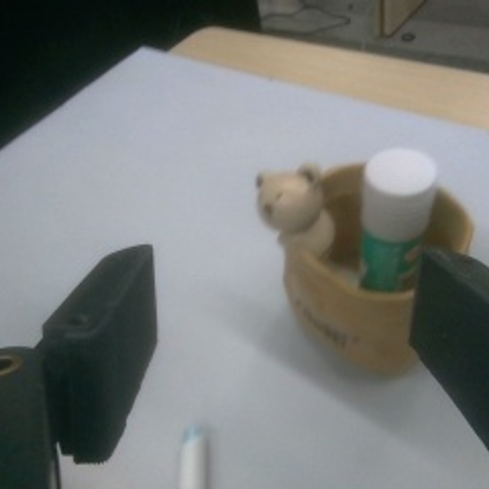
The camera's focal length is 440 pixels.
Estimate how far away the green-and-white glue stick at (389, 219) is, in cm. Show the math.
Physical size ≈ 2.7 cm
Edges: (361, 218), (428, 221)
Apparent size = sqrt((428 - 361)^2 + (221 - 218)^2) = 67 px
Depth = focal length * physical size / apparent size = 440 * 2.7 / 67 = 17.7 cm
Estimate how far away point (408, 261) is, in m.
0.194
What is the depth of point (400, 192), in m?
0.177
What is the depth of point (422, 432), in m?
0.202
